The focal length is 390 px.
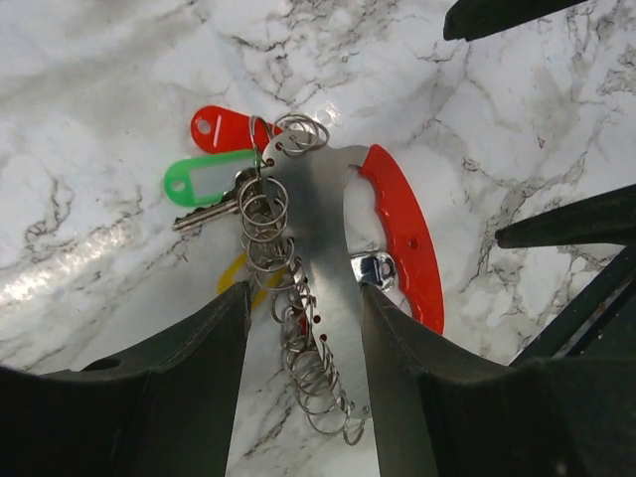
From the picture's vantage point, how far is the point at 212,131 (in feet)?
0.59

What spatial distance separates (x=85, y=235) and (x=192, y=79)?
87 mm

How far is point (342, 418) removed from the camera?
205 mm

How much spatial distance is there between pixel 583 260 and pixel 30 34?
351 mm

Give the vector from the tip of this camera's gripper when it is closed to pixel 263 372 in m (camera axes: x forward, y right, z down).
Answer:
(0.041, -0.022, 0.044)

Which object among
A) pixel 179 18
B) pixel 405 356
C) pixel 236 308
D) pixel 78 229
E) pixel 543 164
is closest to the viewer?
pixel 405 356

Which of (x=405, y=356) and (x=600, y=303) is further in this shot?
(x=600, y=303)

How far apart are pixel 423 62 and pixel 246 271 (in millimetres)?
167

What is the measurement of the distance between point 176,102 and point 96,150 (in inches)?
1.64

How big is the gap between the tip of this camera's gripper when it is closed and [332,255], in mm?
52

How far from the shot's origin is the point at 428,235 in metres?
0.23

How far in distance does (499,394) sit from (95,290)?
170mm

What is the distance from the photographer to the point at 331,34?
0.21 m

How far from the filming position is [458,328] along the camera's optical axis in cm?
23.6

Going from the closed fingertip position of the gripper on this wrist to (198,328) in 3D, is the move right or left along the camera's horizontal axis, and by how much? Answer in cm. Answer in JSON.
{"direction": "left", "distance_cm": 2.5}

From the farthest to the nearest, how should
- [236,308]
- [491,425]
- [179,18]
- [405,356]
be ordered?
[179,18] > [236,308] > [405,356] > [491,425]

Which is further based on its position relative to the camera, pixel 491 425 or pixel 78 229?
pixel 78 229

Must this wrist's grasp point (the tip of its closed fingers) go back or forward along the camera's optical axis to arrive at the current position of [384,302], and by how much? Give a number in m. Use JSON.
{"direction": "back", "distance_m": 0.028}

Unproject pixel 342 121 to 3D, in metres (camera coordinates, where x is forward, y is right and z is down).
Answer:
(0.215, 0.012, -0.067)

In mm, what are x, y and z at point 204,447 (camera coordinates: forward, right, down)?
(91, -28, 48)

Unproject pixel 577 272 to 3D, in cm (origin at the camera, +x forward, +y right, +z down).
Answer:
(27.9, 18.6, 2.1)

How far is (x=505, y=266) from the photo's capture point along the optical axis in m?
0.25

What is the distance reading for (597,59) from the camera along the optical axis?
30.2 cm

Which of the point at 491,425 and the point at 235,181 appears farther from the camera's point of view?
the point at 235,181

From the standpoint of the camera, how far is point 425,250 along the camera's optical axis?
0.22 metres

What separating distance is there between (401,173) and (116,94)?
0.15 metres

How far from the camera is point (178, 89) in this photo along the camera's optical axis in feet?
0.60
